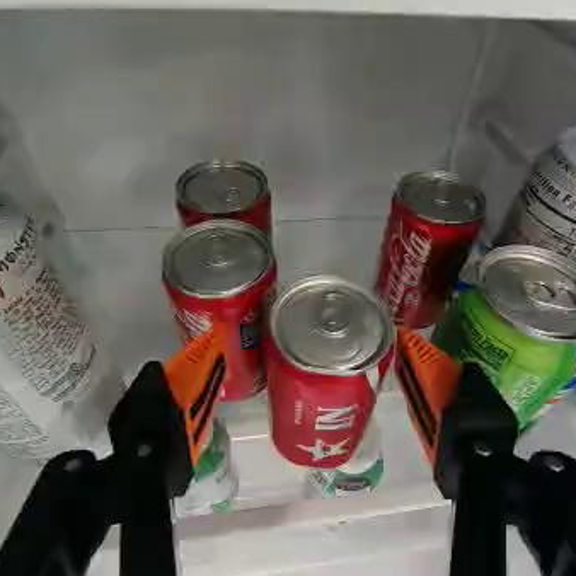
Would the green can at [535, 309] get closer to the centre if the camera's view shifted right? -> yes
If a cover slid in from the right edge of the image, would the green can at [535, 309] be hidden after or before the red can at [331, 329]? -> before
